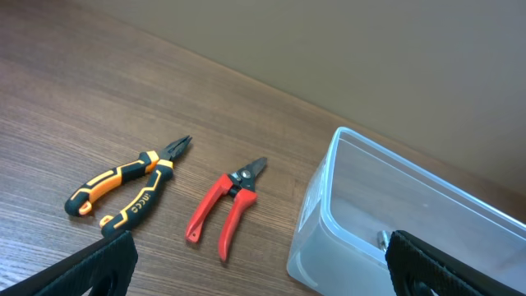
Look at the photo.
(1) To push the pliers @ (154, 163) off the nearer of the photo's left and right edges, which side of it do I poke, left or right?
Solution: right
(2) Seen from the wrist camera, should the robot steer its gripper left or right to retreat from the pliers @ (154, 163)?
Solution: right
